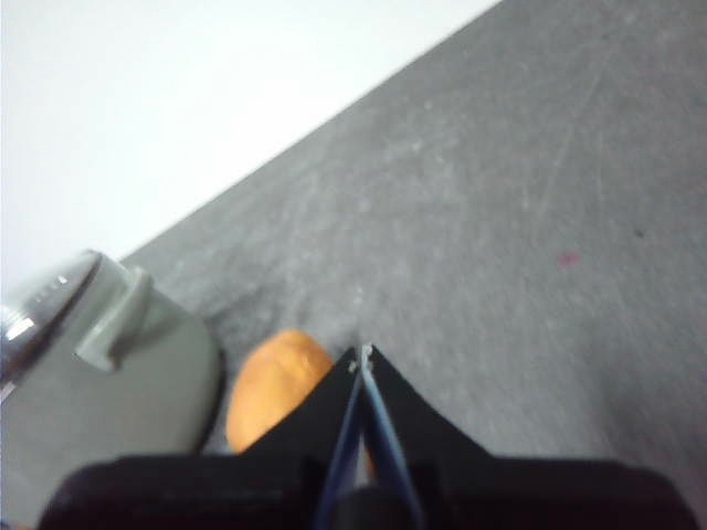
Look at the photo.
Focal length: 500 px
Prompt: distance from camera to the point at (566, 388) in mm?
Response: 228

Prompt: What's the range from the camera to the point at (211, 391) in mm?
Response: 372

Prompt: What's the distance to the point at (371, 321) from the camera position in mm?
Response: 351

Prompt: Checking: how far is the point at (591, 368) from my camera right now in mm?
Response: 226

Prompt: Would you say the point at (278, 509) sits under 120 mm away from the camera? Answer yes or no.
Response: Yes.

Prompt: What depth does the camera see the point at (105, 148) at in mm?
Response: 855

